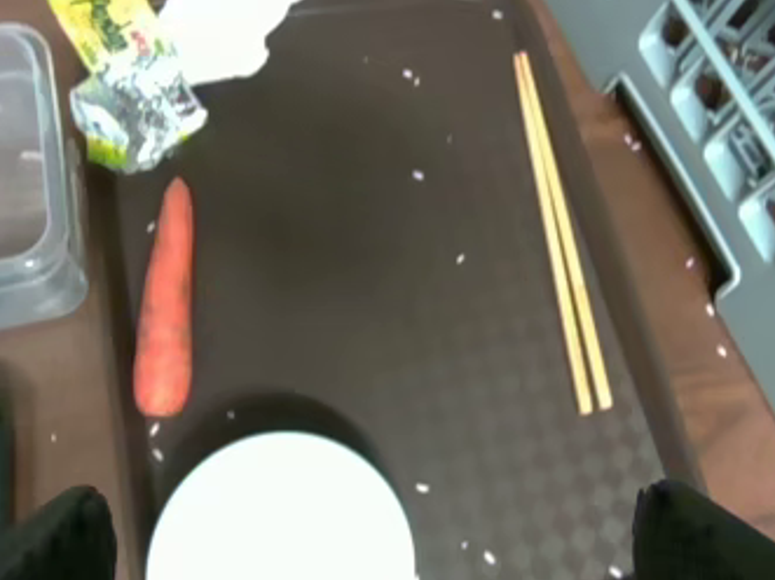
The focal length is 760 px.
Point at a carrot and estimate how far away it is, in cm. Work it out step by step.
Pixel: (165, 337)
Edge pixels: (161, 415), (165, 193)
Size in the image = √((165 − 161)² + (415 − 193)²) = 222 px
Real size ≈ 12.6 cm
Distance from the camera = focal length × real size ÷ size in the image = 760 × 12.6 ÷ 222 = 43.1 cm
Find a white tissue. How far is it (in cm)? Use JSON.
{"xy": [225, 5], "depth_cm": 47.7}
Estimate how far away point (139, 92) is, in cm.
46.1
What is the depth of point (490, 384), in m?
0.43
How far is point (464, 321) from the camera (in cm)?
44.2
